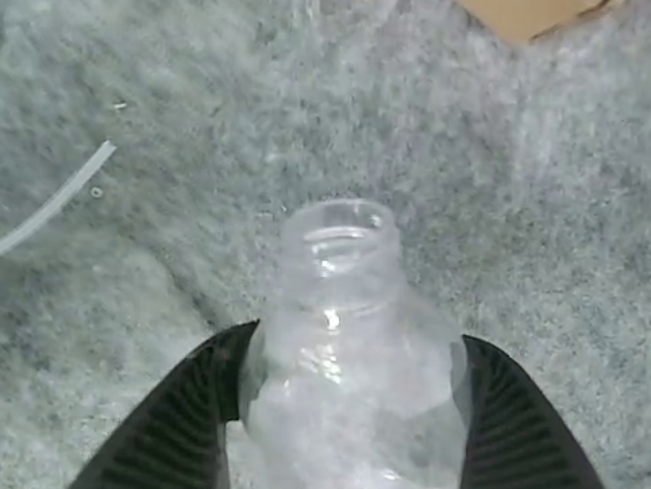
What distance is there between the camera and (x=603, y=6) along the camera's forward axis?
0.108 m

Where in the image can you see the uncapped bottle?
(339,249)

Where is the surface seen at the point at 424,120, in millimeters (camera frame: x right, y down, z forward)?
(27, -34, 165)

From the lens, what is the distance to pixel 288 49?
0.162 meters

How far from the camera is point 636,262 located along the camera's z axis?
171 mm

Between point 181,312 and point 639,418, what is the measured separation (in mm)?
140

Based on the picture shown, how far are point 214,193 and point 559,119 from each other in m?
0.097

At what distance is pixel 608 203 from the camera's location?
16.8 centimetres

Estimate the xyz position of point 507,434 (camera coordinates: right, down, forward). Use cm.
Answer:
(2.9, 3.1, 9.7)

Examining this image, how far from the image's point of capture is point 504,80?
0.162 m

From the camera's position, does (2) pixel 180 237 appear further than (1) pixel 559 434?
Yes

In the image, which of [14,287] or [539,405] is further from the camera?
[14,287]

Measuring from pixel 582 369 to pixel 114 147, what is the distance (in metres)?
0.148

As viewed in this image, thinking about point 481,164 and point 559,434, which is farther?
point 481,164

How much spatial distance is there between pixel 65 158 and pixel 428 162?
0.321ft

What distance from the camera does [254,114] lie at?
0.543ft

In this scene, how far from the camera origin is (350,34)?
161 mm

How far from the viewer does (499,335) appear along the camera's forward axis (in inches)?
6.94
